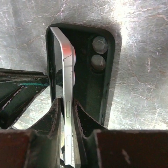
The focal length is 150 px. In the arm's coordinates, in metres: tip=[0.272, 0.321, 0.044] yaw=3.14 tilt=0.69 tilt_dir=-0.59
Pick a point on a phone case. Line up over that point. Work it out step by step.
Phone case: at (94, 84)
Where the gripper would land: (84, 87)
Offset right in the image ~ 0.012 m
Offset up in the image ~ 0.008 m
Image right, in the arm's axes = (cos(yaw), sin(yaw)) = (cos(3.14), sin(3.14)) = (-1.000, 0.002)
Image up, in the arm's axes = (-sin(yaw), cos(yaw)) = (-0.002, -1.000)
Move = offset right * image right + offset up * image up = 0.012 * (-1.000, 0.002) + 0.008 * (-0.002, -1.000) = (-0.012, -0.008) m
Goal = tip + move = (0.272, 0.321) + (-0.012, -0.008) = (0.260, 0.313) m
Length of the move = sqrt((-0.012)**2 + (-0.008)**2) = 0.014 m
Lined up to begin with (within 0.02 m)? 0.014 < 0.02, so yes
